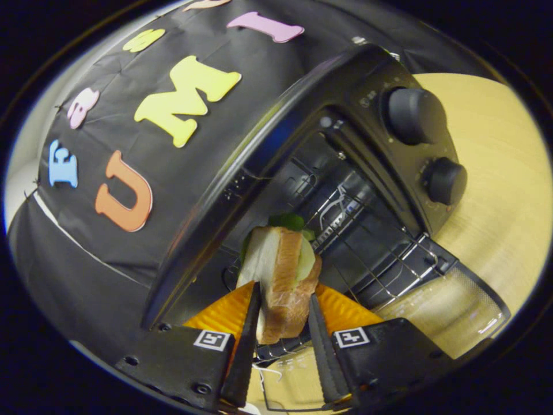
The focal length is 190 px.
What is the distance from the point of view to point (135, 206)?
0.576 m

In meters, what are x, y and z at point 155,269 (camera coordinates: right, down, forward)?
(-0.523, 0.296, 0.648)

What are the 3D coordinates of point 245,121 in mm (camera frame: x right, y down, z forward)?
(-93, -291, 498)

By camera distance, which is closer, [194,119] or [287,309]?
[287,309]

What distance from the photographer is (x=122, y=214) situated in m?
0.582

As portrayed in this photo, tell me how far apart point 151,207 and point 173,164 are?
199 mm

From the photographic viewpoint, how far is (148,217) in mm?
586

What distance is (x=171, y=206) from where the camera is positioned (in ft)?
1.897

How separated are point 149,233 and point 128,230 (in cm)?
12.5

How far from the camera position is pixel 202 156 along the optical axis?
1.753 feet

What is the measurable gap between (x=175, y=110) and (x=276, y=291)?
0.675 m

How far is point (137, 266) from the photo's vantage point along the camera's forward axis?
64.1 cm

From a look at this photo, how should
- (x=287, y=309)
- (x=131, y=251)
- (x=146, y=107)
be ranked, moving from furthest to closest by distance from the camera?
1. (x=131, y=251)
2. (x=146, y=107)
3. (x=287, y=309)

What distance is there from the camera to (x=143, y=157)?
0.533 meters

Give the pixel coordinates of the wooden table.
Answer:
(500,191)

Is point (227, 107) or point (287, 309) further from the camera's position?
point (227, 107)

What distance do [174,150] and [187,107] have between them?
17.2 centimetres

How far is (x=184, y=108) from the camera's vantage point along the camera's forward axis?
1.613 ft
